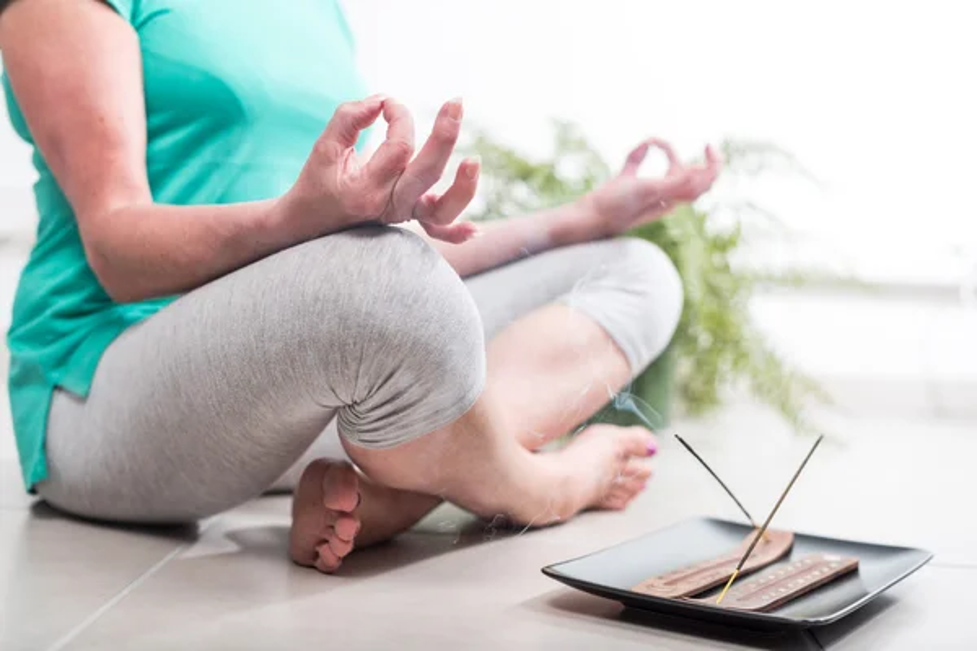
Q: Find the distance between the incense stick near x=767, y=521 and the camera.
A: roughly 141.3 centimeters
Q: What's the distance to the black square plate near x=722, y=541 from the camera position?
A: roughly 153.6 centimeters
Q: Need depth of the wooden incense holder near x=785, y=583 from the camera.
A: roughly 137.5 centimeters
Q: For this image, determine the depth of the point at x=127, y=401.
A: roughly 148.6 centimeters
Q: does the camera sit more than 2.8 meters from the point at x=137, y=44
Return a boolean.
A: false
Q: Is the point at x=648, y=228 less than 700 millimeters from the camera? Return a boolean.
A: false
